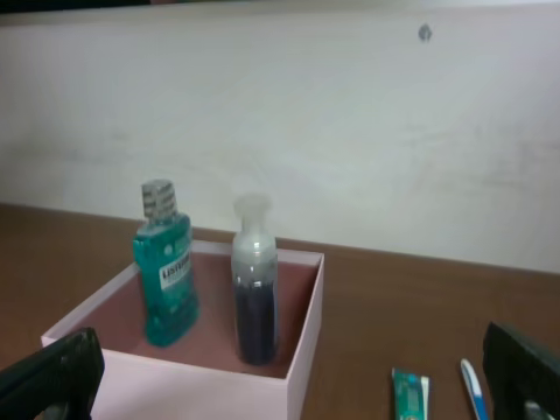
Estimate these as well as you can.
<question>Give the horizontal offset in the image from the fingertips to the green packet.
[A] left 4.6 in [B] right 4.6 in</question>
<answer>B</answer>
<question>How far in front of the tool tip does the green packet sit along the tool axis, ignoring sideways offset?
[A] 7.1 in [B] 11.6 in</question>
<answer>A</answer>
